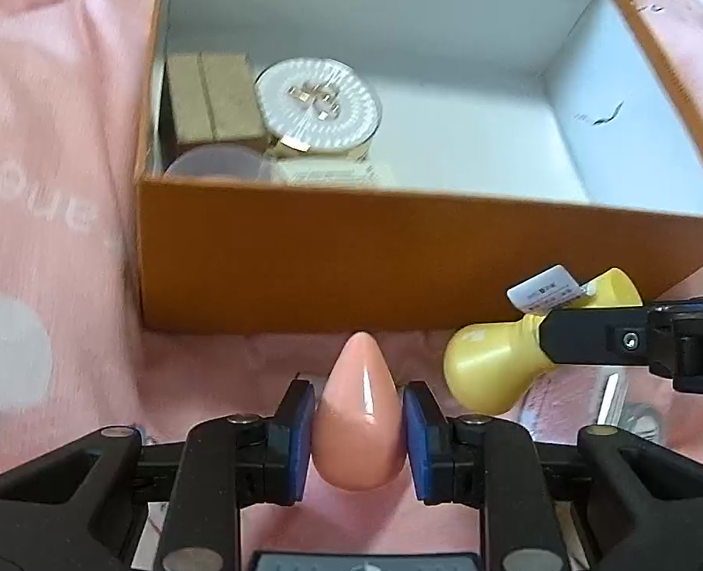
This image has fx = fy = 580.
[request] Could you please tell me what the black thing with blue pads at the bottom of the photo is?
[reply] A robotic gripper
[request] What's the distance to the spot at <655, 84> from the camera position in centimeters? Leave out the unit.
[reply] 31.3
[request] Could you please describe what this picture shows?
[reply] A black gripper with blue pads holds a glossy, peach-coloured object in front of an open box on pink fabric, while another black gripper at the right holds a yellow object with a white tag.
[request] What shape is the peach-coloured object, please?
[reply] Teardrop-shaped
